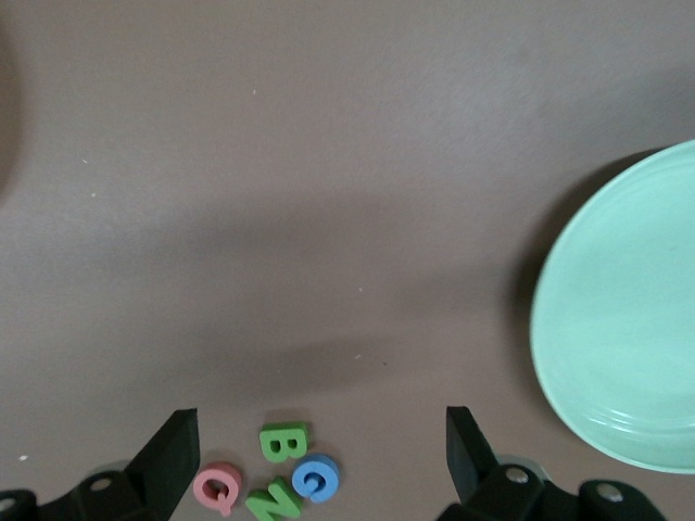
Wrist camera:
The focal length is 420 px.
distance from camera to the point at (639, 499)?

approximately 9.3 cm

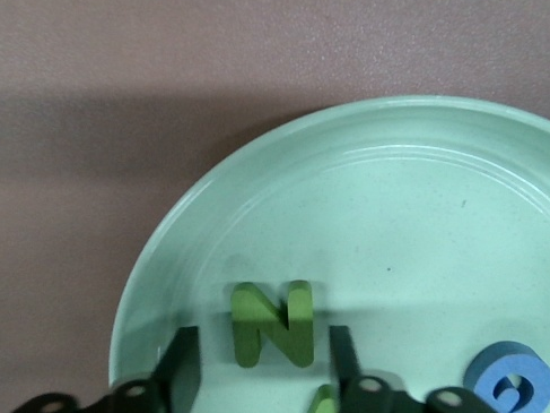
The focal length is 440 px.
distance from camera to the point at (512, 240)?

approximately 15.5 cm

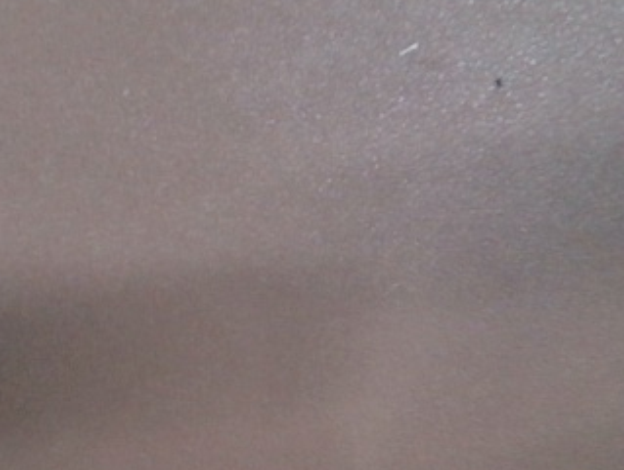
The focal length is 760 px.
distance from camera to the point at (519, 14)?

approximately 15.4 cm

